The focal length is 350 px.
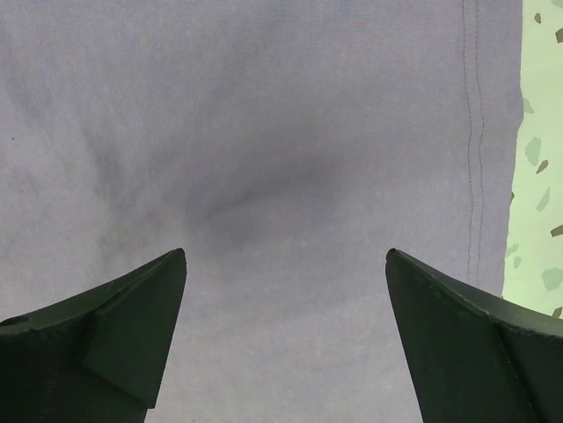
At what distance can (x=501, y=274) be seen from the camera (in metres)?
0.23

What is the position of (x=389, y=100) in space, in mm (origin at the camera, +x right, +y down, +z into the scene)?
(49, -57, 169)

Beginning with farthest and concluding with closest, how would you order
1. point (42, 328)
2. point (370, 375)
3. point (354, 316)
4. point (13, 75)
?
point (370, 375), point (354, 316), point (13, 75), point (42, 328)

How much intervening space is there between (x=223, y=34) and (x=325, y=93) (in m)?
0.05

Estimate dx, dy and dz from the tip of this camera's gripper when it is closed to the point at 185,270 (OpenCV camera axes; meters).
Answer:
(-0.043, 0.005, -0.001)

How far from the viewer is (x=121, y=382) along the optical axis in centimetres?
9.2

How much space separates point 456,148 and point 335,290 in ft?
0.34

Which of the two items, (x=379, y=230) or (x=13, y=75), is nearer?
(x=13, y=75)

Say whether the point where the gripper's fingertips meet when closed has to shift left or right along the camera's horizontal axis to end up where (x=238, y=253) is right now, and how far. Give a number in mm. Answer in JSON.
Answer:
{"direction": "left", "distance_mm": 25}

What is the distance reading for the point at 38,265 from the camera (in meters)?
0.17

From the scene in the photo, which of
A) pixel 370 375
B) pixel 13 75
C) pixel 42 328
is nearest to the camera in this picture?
pixel 42 328

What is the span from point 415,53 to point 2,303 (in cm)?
23.9

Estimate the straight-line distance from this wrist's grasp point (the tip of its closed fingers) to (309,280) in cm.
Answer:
5.8

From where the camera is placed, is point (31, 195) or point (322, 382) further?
point (322, 382)

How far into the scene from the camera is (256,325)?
0.21m

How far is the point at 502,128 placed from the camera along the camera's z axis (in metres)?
0.19

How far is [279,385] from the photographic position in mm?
233

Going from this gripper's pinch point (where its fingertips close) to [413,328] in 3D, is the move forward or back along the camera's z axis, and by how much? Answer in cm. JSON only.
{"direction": "back", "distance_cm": 3.1}

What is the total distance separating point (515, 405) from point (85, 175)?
0.17m

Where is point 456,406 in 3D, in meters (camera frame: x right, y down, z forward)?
(0.043, 0.049, 0.088)

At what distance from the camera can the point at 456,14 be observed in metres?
0.16

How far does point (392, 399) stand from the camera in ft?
0.86

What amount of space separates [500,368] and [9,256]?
202 mm

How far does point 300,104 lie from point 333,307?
0.402 ft

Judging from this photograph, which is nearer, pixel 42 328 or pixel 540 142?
pixel 42 328

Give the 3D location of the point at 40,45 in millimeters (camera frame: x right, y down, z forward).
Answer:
(-98, -67, 135)

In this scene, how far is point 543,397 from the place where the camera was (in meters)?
0.06
